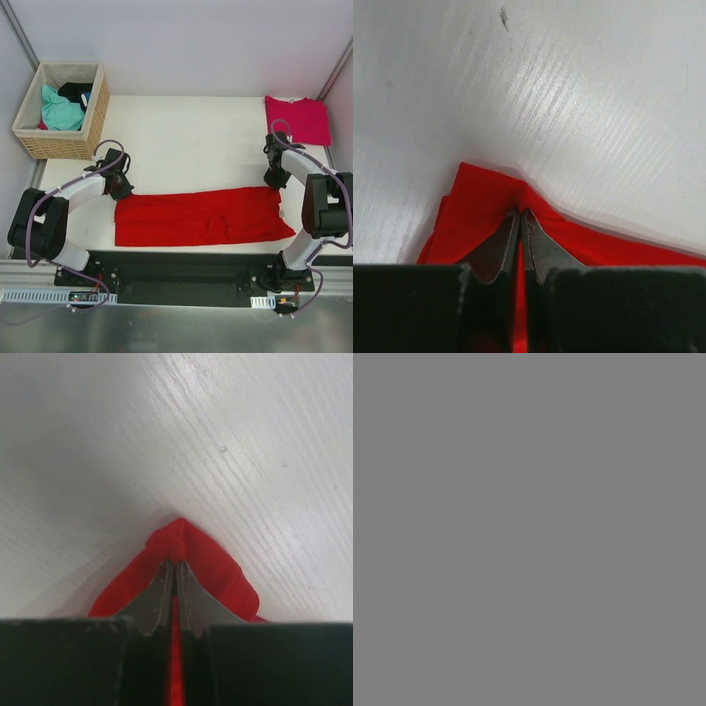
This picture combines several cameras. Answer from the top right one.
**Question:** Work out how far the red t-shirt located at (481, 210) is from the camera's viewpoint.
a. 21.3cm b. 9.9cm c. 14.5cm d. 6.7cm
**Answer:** c

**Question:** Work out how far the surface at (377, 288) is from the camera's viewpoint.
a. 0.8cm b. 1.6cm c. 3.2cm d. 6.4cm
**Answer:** c

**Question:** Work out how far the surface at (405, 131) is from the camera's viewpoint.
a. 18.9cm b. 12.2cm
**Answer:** b

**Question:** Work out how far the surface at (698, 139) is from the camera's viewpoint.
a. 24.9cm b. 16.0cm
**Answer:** b

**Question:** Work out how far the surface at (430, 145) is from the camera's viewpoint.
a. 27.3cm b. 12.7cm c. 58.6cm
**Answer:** b

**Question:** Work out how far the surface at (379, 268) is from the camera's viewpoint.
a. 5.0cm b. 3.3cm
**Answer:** b

